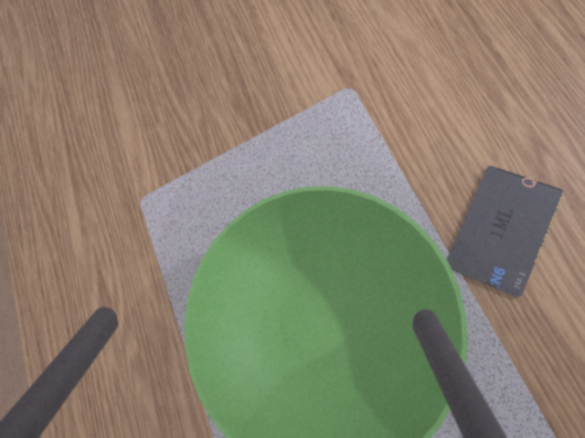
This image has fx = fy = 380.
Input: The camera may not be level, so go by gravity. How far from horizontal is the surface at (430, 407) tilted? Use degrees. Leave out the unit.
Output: 68
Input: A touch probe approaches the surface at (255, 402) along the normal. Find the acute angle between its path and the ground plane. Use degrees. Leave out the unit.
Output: 38
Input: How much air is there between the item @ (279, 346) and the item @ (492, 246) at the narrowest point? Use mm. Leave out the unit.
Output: 32
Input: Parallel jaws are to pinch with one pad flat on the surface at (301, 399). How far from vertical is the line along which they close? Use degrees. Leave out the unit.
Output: 33
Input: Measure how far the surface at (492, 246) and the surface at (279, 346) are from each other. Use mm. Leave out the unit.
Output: 176
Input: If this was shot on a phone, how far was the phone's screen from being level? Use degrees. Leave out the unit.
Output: 19
